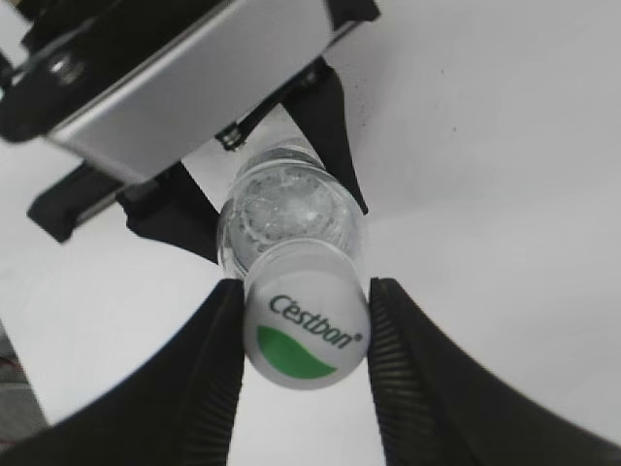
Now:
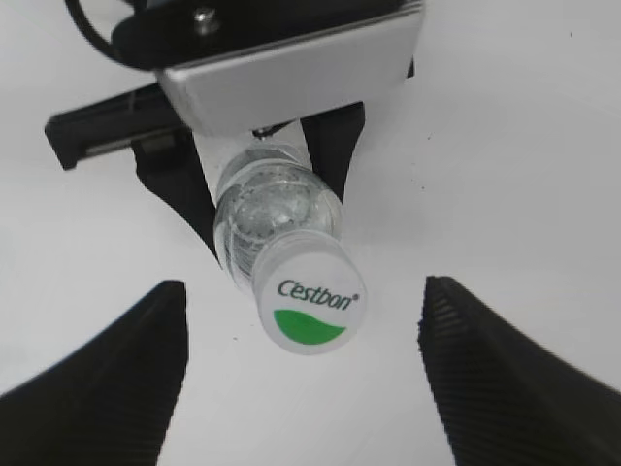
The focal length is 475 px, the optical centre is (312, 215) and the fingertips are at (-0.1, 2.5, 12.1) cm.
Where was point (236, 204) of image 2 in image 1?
[239, 219]
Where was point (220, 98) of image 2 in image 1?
[123, 140]
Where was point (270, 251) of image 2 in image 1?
[253, 274]
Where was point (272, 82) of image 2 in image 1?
[173, 100]
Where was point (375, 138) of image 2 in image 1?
[385, 90]
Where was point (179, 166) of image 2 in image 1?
[165, 204]
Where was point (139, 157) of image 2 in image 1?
[126, 208]
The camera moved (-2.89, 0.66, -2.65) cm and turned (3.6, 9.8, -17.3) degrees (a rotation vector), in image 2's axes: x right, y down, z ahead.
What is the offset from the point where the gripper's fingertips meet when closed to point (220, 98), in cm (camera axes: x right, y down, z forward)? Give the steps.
In image 1: (123, 140)
Lens distortion: small
Corrected for the turn = (123, 140) rotated by (-3.6, -9.8, 17.3) degrees = (55, 96)
Parallax in x = 55 - 220 = -165 px
Pixels from centre = 55 - 312 = -257 px
Depth = (focal length · move right - pixels from centre · move ahead) / parallax = (475 · (-2.89) - (-257) · (-2.65)) / (-165) = (-1372.75 - 681.05) / (-165) = -2053.8 / (-165) = 12.4 cm
Right of the camera = (x - centre x) · depth / focal length = (220 - 312) · 12.4 / 475 = -2.4 cm
Down from the camera = (y - centre y) · depth / focal length = (98 - 215) · 12.4 / 475 = -3.1 cm
From the fingertips = (right, down, depth) - fingertips = (-2.4, -3.1, 12.4) - (-0.1, 2.5, 12.1) = (-2.3, -5.6, 0.3) cm
Between the fingers? no
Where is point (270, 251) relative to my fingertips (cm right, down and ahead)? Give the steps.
In image 1: (253, 274)
Lens distortion: small
Corrected for the turn = (253, 274) rotated by (-3.6, -9.8, 17.3) degrees = (148, 273)
Parallax in x = 148 - 270 = -122 px
Pixels from centre = 148 - 312 = -164 px
Depth = (focal length · move right - pixels from centre · move ahead) / parallax = (475 · (-2.89) - (-164) · (-2.65)) / (-122) = (-1372.75 - 434.6) / (-122) = -1807.35 / (-122) = 14.8 cm
Right of the camera = (x - centre x) · depth / focal length = (270 - 312) · 14.8 / 475 = -1.3 cm
Down from the camera = (y - centre y) · depth / focal length = (251 - 215) · 14.8 / 475 = 1.1 cm
From the fingertips = (right, down, depth) - fingertips = (-1.3, 1.1, 14.8) - (-0.1, 2.5, 12.1) = (-1.2, -1.4, 2.7) cm
Between the fingers? no
